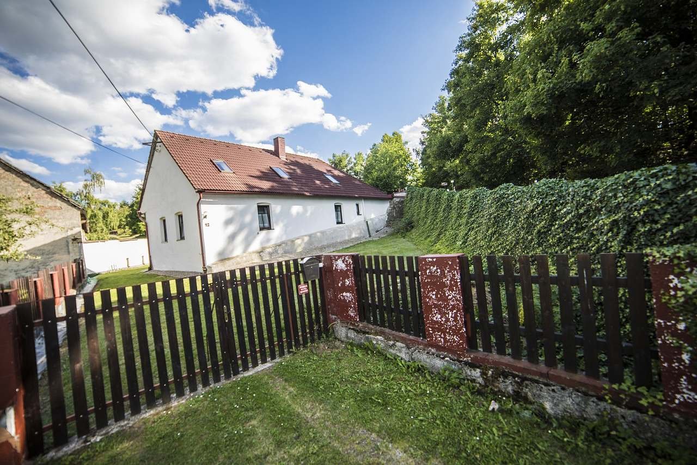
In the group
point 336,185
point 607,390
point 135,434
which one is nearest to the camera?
point 607,390

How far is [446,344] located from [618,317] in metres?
1.49

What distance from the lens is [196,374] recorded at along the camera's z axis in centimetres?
325

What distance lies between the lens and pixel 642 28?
21.3ft

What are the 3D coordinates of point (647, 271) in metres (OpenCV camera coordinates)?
(2.84, 0.37, 2.59)

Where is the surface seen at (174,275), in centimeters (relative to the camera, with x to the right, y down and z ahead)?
(-848, 210, 1334)

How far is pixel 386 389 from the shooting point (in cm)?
295

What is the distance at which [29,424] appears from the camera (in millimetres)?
2316

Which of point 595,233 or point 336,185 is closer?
point 595,233

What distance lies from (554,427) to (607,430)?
339 millimetres

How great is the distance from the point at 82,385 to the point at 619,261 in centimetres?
558

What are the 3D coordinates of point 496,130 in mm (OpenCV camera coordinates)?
(8093, -5574, 14977)

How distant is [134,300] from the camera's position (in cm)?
289

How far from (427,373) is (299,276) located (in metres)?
2.19

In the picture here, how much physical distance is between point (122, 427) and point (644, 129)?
1270cm

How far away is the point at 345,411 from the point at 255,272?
2056 mm

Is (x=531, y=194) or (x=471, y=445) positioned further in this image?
(x=531, y=194)

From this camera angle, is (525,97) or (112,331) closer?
(112,331)

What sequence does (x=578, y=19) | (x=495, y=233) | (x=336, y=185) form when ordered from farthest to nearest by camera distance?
(x=336, y=185), (x=578, y=19), (x=495, y=233)

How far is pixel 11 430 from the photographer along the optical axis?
2.11 metres

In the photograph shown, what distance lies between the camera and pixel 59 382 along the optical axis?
8.11 ft

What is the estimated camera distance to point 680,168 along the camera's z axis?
8.36 feet

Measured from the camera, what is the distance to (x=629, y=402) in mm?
2023
